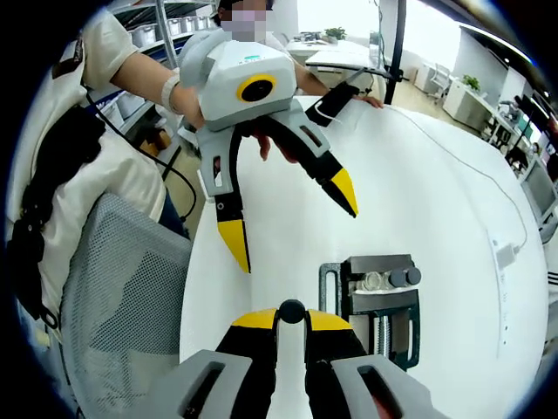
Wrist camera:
- How far into the scene is the dark rubber stopper at x=290, y=311, counting from the camera, in millimeters?
- The camera is 115 millimetres from the dark rubber stopper at x=290, y=311.
- Quick one: depth of the surface at x=151, y=239, in millimeters?
- Depth: 203 millimetres.
- Quick one: the surface at x=421, y=206 or the surface at x=260, y=70, which is farther out from the camera?
- Probably the surface at x=421, y=206.
- Is the surface at x=390, y=243 nearer the camera than the surface at x=293, y=325 is?
- no
- The surface at x=411, y=108 vs the surface at x=334, y=255, which is nearer the lens?
- Pretty sure it's the surface at x=334, y=255.
